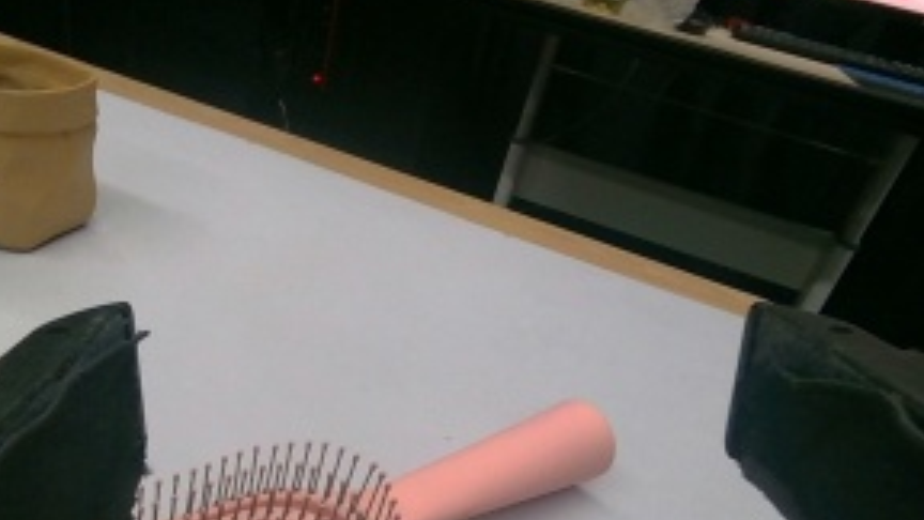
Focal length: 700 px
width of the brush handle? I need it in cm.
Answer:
2.1 cm
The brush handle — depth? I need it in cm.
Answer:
23.5 cm
